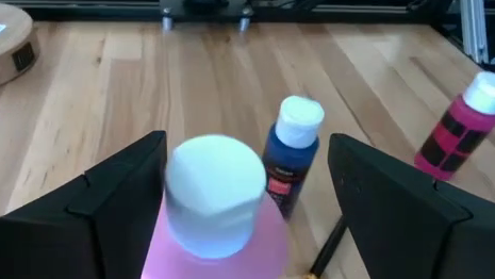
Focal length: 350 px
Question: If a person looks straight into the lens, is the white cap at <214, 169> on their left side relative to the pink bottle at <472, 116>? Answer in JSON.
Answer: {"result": "no"}

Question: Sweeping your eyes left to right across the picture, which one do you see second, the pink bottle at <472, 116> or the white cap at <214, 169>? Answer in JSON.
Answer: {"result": "the pink bottle"}

